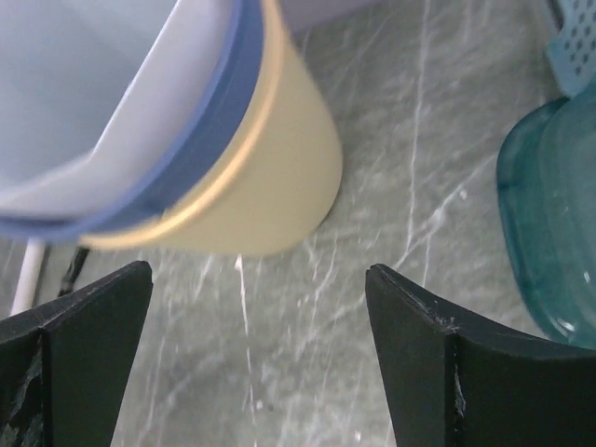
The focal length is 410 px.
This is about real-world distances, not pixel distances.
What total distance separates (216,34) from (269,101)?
2.19 inches

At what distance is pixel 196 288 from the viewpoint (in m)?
0.508

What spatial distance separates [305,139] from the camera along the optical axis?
12.58 inches

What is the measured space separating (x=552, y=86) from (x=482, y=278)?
203mm

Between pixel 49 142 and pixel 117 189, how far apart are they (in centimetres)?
17.3

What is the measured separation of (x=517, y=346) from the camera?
2.87 inches

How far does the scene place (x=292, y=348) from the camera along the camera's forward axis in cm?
45.0

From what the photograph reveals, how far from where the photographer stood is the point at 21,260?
63.3cm

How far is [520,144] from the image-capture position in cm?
40.7

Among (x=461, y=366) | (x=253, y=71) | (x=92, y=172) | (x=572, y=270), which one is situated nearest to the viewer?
(x=461, y=366)

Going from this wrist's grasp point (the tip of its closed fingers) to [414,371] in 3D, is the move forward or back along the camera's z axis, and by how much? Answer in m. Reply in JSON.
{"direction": "back", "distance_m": 0.048}

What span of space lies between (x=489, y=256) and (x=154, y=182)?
0.328m

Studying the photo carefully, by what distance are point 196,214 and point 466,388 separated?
20.5cm

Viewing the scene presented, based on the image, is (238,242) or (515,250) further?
(515,250)

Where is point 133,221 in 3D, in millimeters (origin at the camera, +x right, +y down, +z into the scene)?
(-98, -1, 233)

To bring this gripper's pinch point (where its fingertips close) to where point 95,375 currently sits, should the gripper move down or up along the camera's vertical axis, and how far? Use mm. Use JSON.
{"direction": "down", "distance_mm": 21}

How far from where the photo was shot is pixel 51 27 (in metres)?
0.310

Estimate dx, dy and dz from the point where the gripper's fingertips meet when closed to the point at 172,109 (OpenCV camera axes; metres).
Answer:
(-0.045, -0.072, 0.040)

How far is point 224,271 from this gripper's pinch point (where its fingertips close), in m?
0.359

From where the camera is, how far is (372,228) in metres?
0.445

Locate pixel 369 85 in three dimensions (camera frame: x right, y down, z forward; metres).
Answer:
(0.082, -0.162, 0.477)

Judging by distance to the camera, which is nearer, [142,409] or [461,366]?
[461,366]

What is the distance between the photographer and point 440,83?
44.8cm

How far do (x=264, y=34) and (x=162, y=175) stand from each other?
0.102 metres

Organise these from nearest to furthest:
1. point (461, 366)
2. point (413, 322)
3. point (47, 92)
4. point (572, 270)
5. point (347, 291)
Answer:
point (461, 366) → point (413, 322) → point (47, 92) → point (572, 270) → point (347, 291)

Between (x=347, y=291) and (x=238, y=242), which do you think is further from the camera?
(x=347, y=291)

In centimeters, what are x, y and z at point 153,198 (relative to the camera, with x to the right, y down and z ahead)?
(-8.1, -1.4, 22.0)
